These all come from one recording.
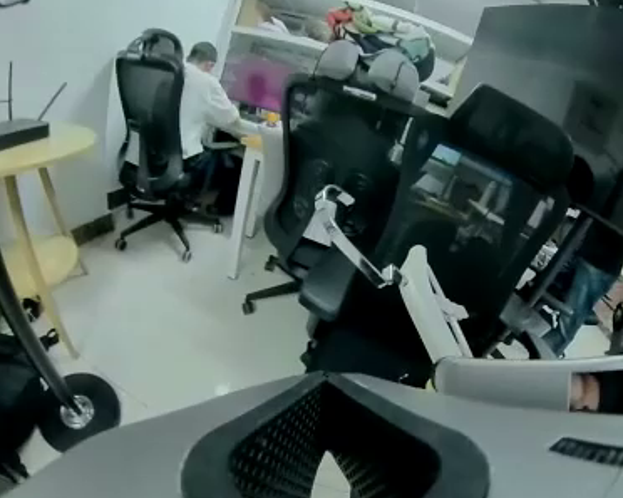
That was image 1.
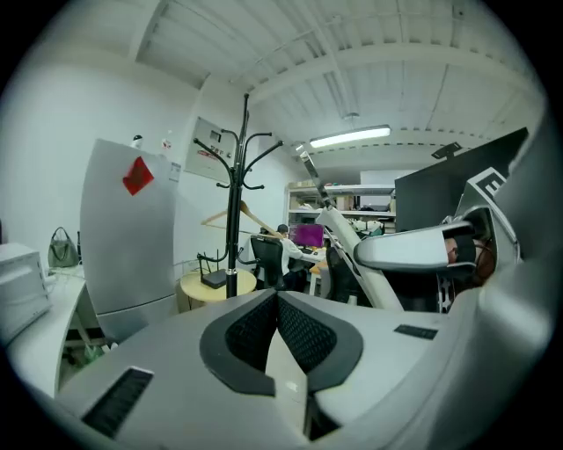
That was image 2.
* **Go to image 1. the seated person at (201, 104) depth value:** 1204 millimeters
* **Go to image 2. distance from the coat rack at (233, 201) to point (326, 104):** 2111 millimeters
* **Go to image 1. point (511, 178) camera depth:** 564 millimeters
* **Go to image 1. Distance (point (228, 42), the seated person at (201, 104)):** 1112 millimeters
